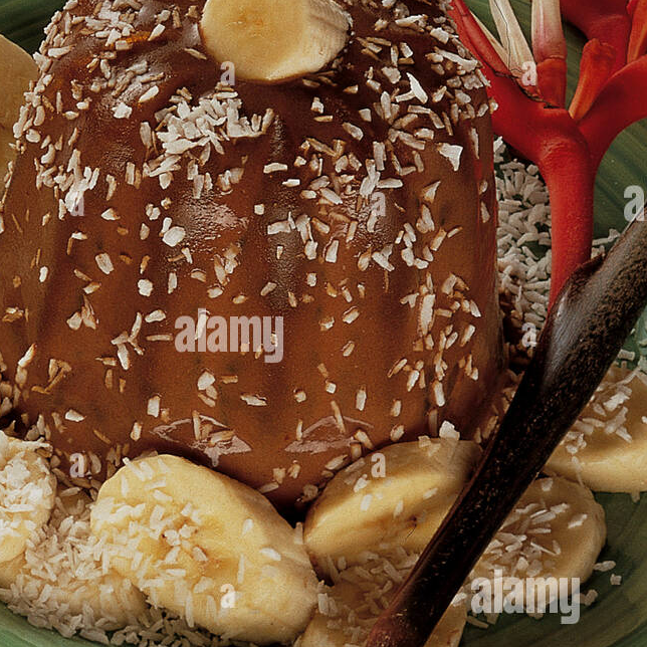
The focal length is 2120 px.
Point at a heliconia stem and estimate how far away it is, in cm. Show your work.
Position in the image: (569, 208)
Edges: (553, 299), (571, 140)
Apparent span = √((571 − 553)² + (299 − 140)²) = 160 px
Physical span ≈ 4.1 cm
Distance from the camera = focal length × physical span ÷ apparent span = 2120 × 4.1 ÷ 160 = 54.3 cm
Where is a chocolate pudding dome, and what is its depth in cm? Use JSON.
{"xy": [245, 215], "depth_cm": 47.9}
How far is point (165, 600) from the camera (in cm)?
47.9
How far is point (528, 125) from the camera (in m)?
0.553
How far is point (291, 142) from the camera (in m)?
0.477
